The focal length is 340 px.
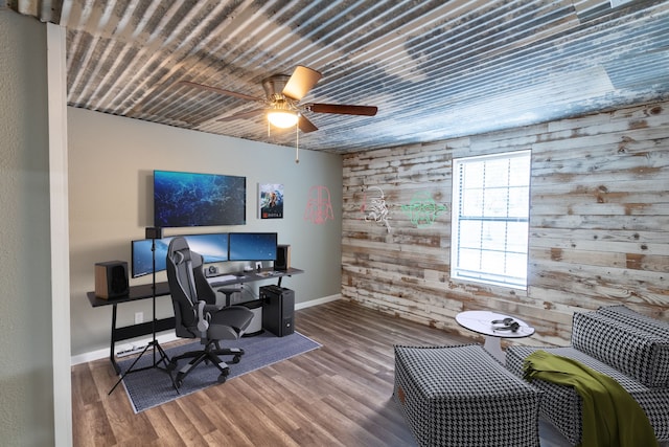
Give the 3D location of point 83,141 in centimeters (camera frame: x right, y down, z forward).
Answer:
(-235, -76, 314)

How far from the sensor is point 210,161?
4.00m

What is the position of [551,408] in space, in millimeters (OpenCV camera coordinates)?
(1370, 1168, 2121)

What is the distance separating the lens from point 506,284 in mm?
3738

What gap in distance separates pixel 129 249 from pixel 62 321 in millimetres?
1930

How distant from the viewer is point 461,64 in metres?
2.09

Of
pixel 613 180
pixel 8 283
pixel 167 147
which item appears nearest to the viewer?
pixel 8 283

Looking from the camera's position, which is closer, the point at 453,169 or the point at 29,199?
the point at 29,199

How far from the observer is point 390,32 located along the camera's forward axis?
5.75ft

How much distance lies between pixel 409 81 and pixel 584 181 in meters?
2.08

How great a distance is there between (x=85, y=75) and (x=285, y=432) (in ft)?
9.29

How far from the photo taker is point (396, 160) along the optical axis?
4730 mm

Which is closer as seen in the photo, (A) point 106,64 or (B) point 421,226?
(A) point 106,64

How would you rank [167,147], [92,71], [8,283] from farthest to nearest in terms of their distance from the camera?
[167,147]
[92,71]
[8,283]

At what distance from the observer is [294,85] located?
1934 millimetres

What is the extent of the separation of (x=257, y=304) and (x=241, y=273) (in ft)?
1.42

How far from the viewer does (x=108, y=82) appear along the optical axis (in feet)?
8.11

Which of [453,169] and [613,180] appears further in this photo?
[453,169]

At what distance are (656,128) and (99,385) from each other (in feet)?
16.7

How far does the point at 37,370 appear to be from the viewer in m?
1.59

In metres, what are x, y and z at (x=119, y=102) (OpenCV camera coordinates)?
(-1.86, -1.05, 2.92)

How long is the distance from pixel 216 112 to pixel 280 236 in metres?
2.07

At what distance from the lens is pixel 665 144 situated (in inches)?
108
